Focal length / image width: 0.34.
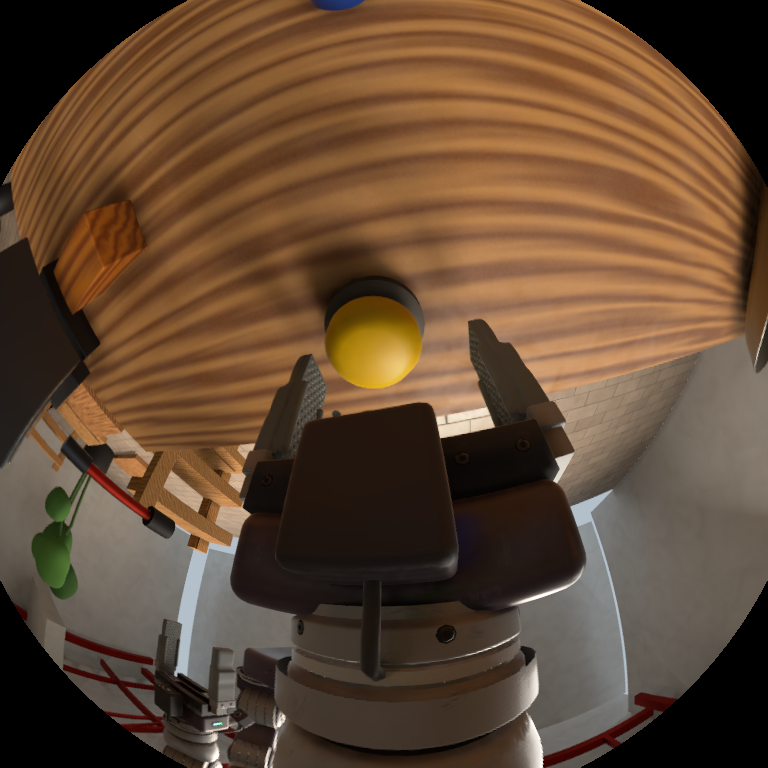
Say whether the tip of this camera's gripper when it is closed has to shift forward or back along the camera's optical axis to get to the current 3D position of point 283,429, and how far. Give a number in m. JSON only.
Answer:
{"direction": "back", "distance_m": 0.049}

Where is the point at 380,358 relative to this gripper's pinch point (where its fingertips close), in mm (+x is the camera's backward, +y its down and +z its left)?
(15, 4, 7)

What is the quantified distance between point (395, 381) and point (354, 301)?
0.174ft

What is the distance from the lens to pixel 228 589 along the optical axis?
14.315 feet

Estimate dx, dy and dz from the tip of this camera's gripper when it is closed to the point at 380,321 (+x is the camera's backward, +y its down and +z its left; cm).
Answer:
(2.6, -1.5, 0.7)

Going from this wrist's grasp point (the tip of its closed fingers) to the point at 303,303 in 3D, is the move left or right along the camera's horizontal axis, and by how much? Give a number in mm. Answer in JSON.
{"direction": "left", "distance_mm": 61}

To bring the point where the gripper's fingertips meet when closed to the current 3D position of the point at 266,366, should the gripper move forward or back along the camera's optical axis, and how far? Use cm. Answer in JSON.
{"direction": "forward", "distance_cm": 4.6}

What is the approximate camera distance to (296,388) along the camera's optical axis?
0.130 metres

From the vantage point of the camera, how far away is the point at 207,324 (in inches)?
6.88

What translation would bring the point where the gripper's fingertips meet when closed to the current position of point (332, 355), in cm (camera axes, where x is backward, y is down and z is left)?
(1.3, 0.1, 3.4)

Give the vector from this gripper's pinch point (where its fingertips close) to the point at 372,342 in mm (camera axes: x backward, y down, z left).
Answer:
(21, -4, 11)

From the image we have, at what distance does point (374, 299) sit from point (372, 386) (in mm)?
52

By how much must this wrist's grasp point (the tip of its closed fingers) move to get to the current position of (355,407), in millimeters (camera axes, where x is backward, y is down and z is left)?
(-76, 39, 31)

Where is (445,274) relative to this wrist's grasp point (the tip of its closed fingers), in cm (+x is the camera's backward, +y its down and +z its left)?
(0.1, -5.4, -3.5)

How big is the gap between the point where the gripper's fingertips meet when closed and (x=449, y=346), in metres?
0.058

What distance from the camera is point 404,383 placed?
0.215 meters

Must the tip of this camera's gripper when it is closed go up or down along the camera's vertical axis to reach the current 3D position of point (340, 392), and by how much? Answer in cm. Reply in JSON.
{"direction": "down", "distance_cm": 2.5}

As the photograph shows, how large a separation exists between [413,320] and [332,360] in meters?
0.051

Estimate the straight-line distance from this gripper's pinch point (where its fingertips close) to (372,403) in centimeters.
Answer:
8.2

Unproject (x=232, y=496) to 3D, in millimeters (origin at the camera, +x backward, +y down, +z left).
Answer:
(-940, 498, 670)
